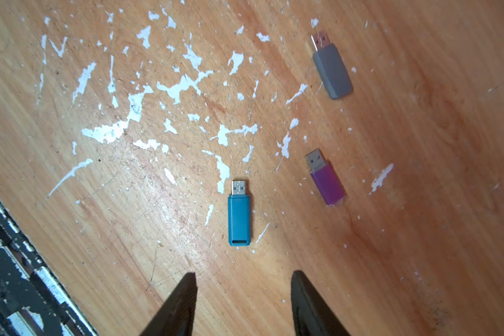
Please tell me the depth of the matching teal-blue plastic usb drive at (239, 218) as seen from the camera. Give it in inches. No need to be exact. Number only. 7
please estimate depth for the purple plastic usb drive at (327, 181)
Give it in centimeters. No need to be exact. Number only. 17
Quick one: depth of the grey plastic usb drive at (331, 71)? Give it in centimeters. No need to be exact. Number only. 17
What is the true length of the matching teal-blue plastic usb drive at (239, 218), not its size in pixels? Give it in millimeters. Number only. 56
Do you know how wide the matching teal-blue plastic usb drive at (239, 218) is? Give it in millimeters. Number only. 20
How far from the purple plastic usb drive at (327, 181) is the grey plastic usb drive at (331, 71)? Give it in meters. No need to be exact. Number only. 0.09
